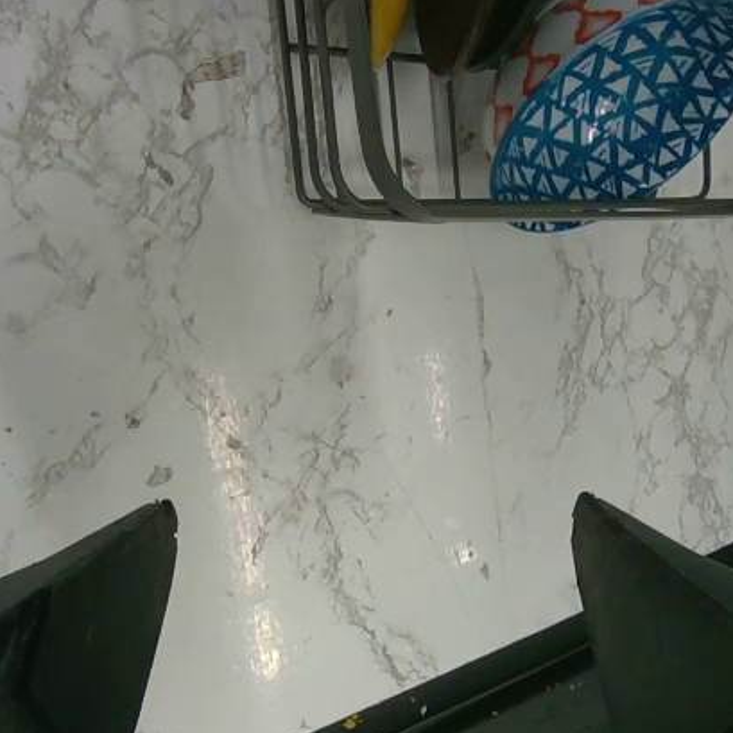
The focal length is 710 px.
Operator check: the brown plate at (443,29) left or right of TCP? right
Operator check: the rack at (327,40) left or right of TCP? left
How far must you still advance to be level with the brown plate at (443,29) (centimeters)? about 18.6 centimetres
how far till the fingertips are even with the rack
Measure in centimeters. about 24.1 centimetres
